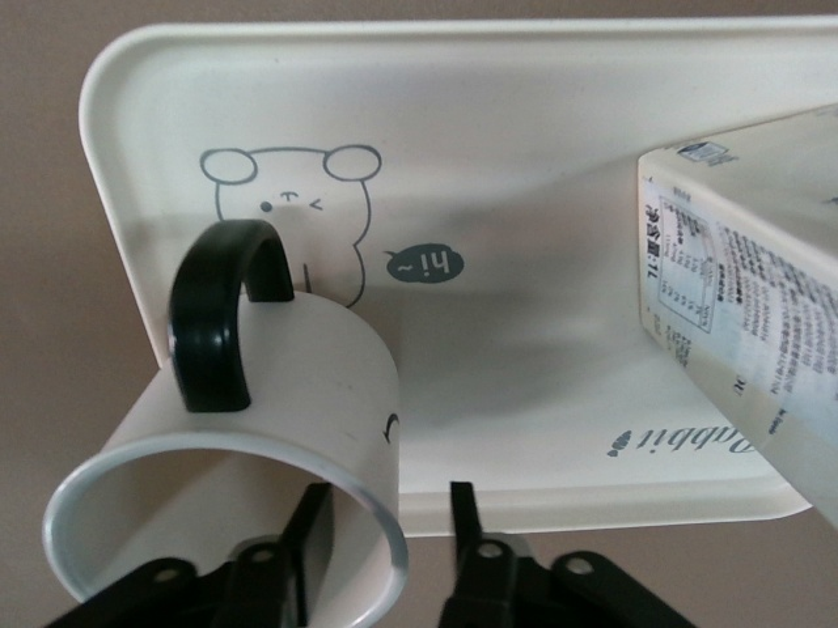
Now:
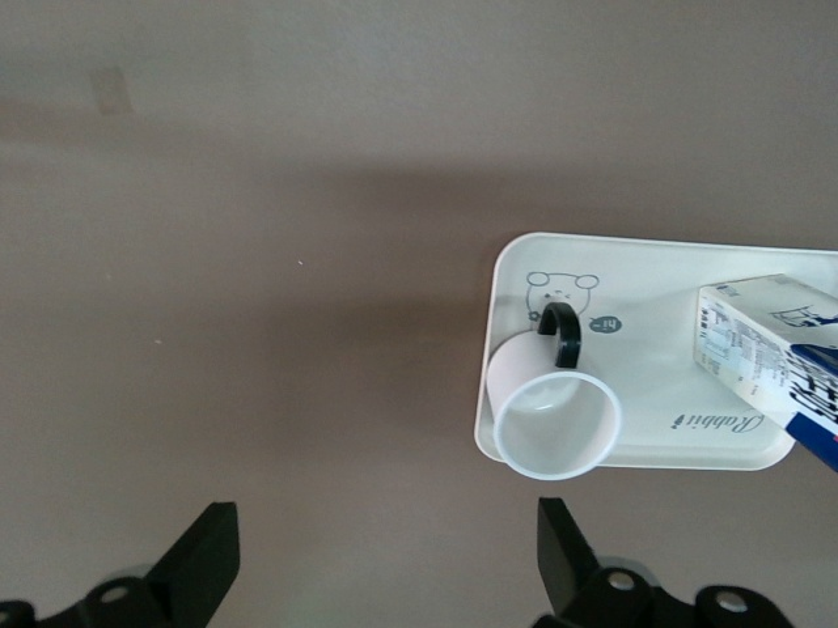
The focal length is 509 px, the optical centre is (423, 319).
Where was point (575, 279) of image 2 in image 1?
[322, 159]
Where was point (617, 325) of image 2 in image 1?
[452, 262]
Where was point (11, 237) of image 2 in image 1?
out of view
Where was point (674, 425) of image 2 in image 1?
[614, 451]
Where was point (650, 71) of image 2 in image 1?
out of view
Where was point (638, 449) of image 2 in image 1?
[546, 495]
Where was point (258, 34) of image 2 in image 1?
out of view
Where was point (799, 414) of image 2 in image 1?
out of view
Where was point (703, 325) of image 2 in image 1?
[652, 247]
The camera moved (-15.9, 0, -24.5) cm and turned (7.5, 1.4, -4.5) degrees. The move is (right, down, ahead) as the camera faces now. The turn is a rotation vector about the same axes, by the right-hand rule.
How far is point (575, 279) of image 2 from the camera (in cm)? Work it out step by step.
Match in image 1: (322, 159)
Lens distortion: small
With the camera's turn undone = (322, 159) rotated by (-7.5, -1.4, 4.5) degrees = (322, 221)
Parallax in x = 322 − 575 = -253 px
Pixels from centre = 322 − 423 = -101 px
Depth = (focal length × move right − pixels from centre × move ahead) / parallax = (509 × (-15.9) − (-101) × (-24.5)) / (-253) = (-8093.1 − 2474.5) / (-253) = -10567.6 / (-253) = 41.8 cm
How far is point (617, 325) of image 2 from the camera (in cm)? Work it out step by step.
Match in image 1: (452, 262)
Lens distortion: small
With the camera's turn undone = (452, 262) rotated by (-7.5, -1.4, 4.5) degrees = (441, 331)
Parallax in x = 441 − 617 = -176 px
Pixels from centre = 441 − 423 = 18 px
Depth = (focal length × move right − pixels from centre × move ahead) / parallax = (509 × (-15.9) − 18 × (-24.5)) / (-176) = (-8093.1 − (-441)) / (-176) = -7652.1 / (-176) = 43.5 cm
